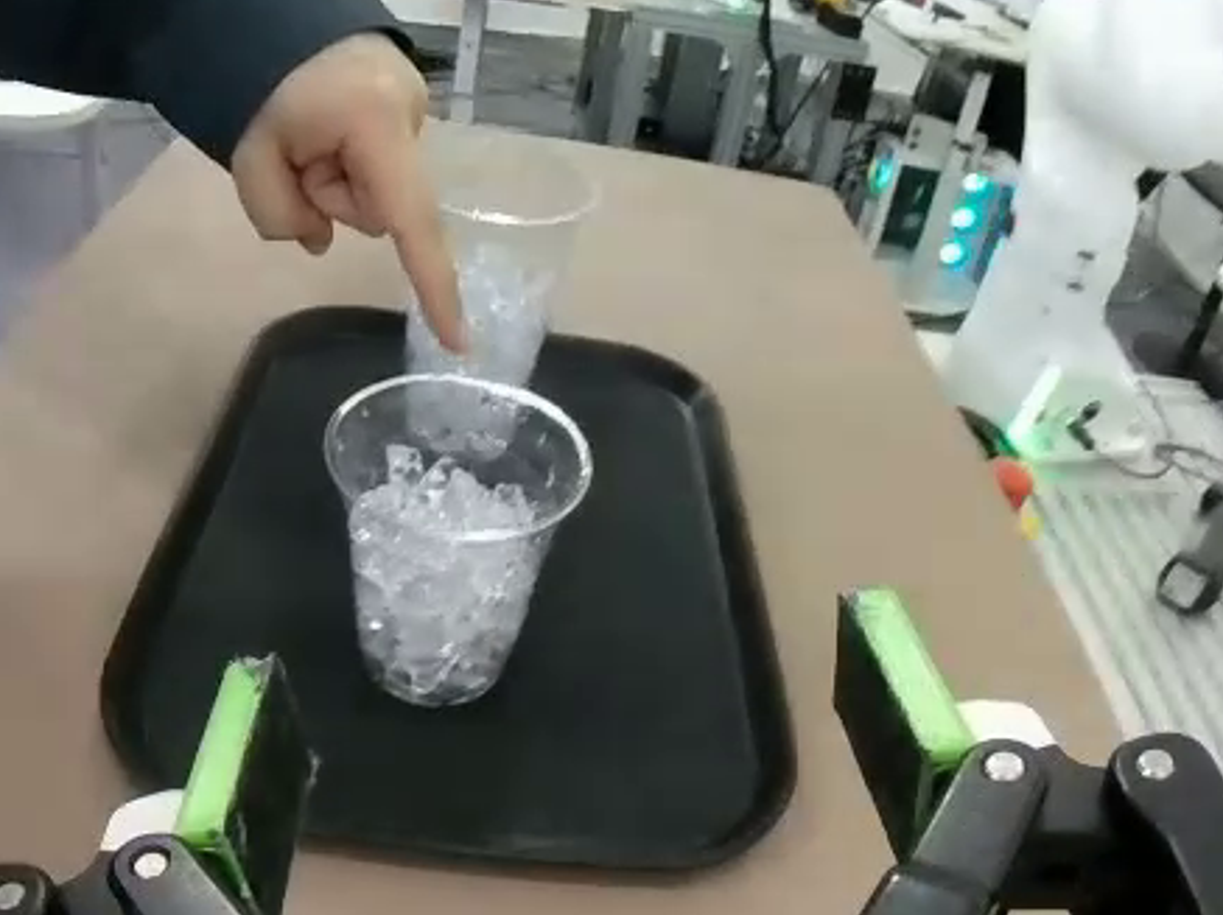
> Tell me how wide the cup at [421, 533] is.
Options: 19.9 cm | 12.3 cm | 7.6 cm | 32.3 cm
7.6 cm
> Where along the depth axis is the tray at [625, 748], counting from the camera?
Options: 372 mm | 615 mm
372 mm
